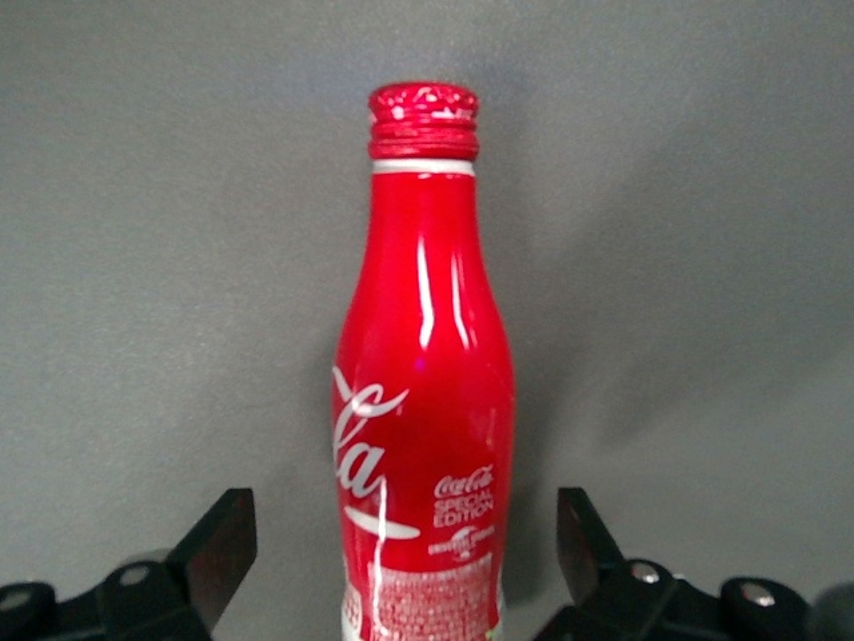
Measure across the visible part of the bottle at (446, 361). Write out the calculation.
True span ≈ 4.4 cm
Opposite edges: (335, 361), (510, 361)
Span in pixels = 510 - 335 = 175 px
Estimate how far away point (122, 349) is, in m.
0.160
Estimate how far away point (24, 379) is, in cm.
16.1
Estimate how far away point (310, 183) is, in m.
0.152
